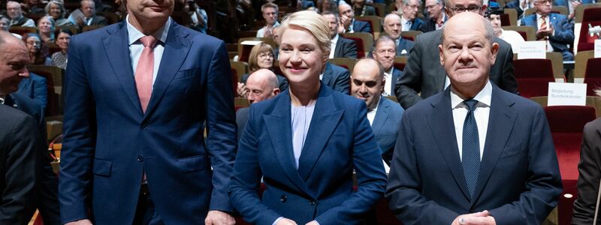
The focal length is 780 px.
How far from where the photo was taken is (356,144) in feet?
6.57

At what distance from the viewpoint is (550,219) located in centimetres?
265

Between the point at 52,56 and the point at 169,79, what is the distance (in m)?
5.99

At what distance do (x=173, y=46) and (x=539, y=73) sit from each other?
382 centimetres

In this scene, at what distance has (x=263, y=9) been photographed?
28.5 feet

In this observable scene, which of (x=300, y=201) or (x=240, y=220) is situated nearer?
(x=300, y=201)

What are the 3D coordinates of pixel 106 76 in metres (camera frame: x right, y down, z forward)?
(-0.49, -0.09, 1.97)

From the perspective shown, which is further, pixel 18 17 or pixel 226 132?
pixel 18 17

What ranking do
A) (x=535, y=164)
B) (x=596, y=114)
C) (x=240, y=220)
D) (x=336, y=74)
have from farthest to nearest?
1. (x=336, y=74)
2. (x=596, y=114)
3. (x=240, y=220)
4. (x=535, y=164)

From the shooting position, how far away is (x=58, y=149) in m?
4.46

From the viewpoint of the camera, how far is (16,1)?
9820 mm

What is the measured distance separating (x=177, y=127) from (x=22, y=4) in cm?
934

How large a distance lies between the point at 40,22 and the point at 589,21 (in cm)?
576

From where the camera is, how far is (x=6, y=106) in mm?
2043

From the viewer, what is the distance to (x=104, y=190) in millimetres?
2008

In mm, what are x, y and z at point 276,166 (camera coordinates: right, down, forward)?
(-60, 137, 1982)

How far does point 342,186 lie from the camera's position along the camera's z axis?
2.00 metres

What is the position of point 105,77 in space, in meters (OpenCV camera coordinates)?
(-0.49, -0.09, 1.97)

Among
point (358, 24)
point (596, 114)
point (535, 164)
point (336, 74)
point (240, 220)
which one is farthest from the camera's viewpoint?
point (358, 24)

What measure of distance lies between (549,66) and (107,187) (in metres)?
3.96

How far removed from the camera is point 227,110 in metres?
2.01

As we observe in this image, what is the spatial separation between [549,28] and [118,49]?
6.04m

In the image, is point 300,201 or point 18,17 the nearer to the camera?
point 300,201
